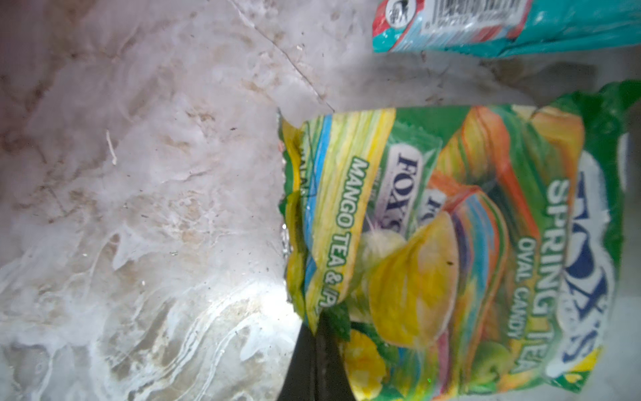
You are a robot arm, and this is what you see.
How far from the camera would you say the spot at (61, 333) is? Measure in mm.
145
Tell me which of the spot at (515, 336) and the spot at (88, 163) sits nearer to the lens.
spot at (515, 336)
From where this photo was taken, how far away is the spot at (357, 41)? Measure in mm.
113
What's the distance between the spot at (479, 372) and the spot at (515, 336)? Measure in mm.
17
